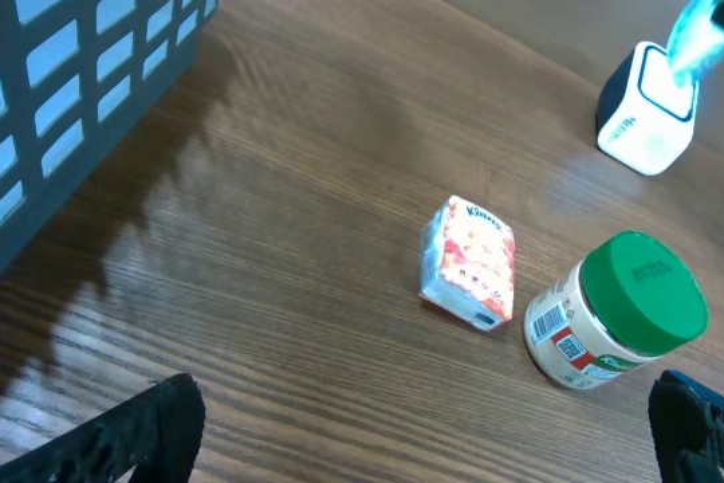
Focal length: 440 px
**Question:** How much do the fingers need to go left or right to get in line with the white barcode scanner @ (646, 106), in millimeters? Roughly is fine.
**Answer:** Right: 223 mm

**Question:** how far ahead along the gripper direction is the white barcode scanner @ (646, 106)
[millimeters] Roughly is fine.
**Answer:** Around 388 mm

